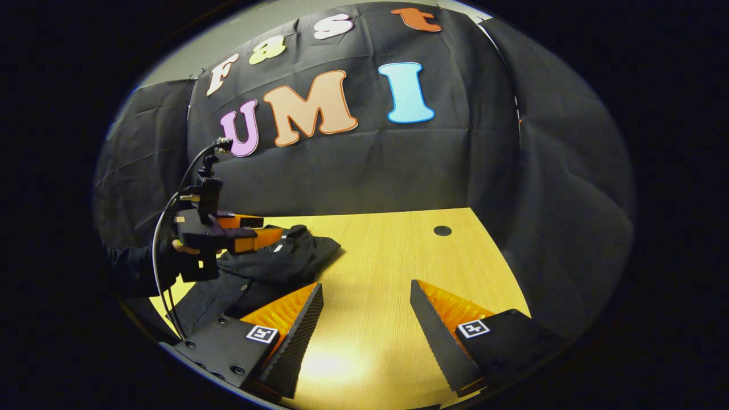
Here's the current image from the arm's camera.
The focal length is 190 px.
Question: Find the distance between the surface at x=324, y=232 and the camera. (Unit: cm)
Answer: About 61.5 cm.

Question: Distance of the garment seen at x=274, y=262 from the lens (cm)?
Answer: About 44.3 cm.

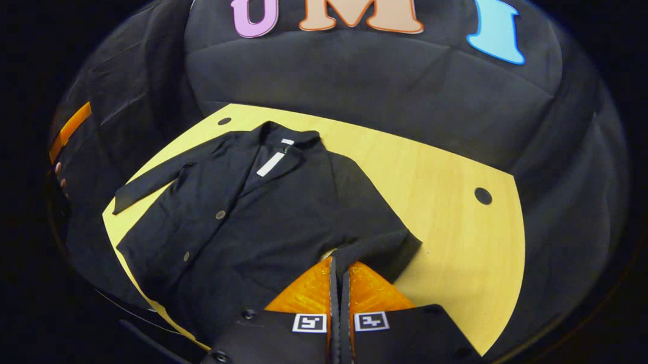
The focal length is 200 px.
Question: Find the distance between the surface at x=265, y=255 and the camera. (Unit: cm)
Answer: About 29.6 cm.

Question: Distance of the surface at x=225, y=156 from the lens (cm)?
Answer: About 48.1 cm.

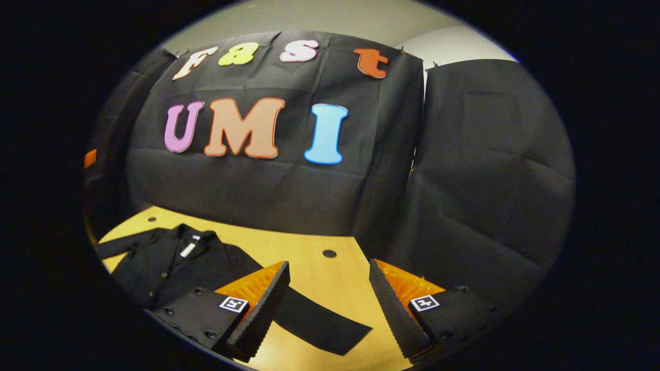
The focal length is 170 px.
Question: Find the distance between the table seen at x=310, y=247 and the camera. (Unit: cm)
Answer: About 61.3 cm.

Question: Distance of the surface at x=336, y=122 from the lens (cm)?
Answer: About 68.9 cm.

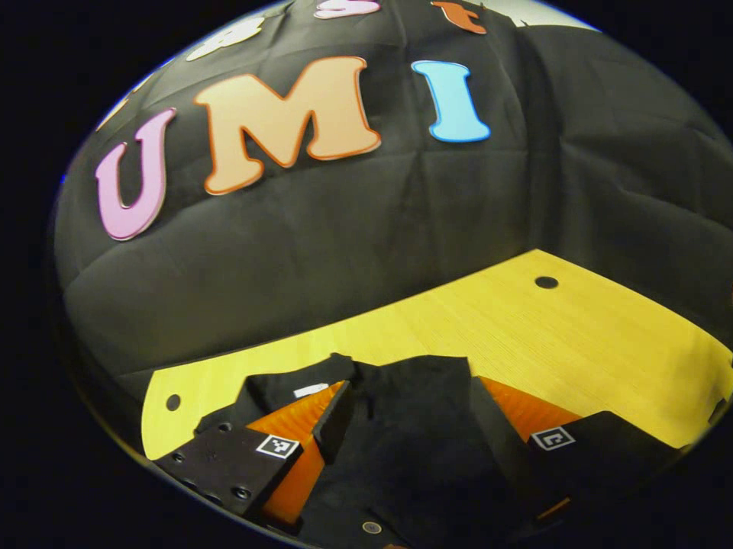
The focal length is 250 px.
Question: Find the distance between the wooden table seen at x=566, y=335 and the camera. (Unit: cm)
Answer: About 25.8 cm.

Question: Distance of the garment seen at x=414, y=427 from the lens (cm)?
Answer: About 20.6 cm.

